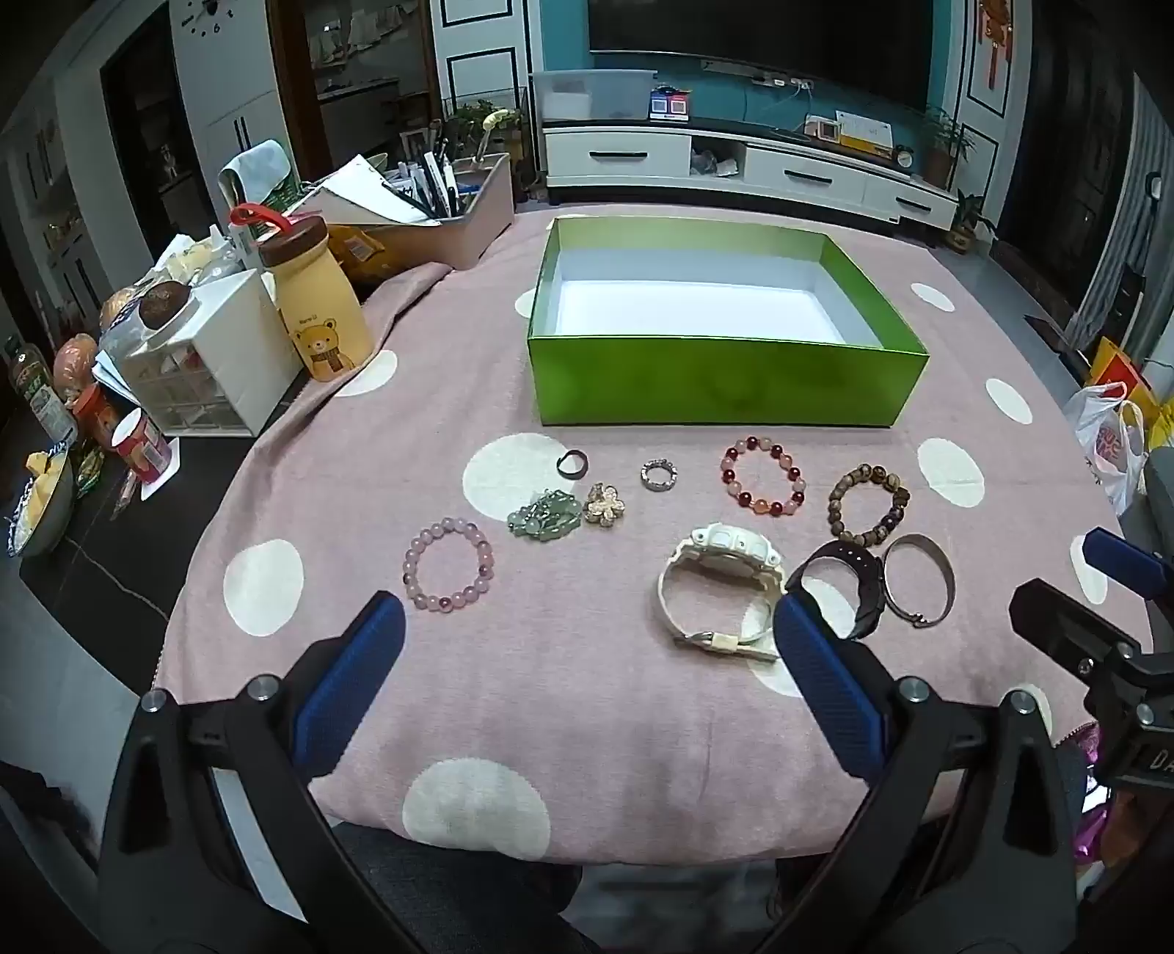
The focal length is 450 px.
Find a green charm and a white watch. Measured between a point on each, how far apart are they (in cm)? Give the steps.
Green charm: pixel (556, 511), depth: about 26.0 cm
White watch: pixel (723, 548), depth: about 20.4 cm
Offset in the image plane: about 8.3 cm
Depth offset = 26.0 - 20.4 = 5.6 cm
Distance = sqrt(offset in the image plane^2 + depth offset^2) = sqrt(8.3^2 + 5.6^2) = 10.0 cm
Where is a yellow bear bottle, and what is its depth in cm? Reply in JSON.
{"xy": [315, 296], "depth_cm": 30.3}
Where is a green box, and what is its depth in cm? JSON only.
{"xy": [735, 293], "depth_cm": 41.4}
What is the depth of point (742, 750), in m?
0.17
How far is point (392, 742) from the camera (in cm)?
18.0
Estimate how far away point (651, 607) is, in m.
0.23
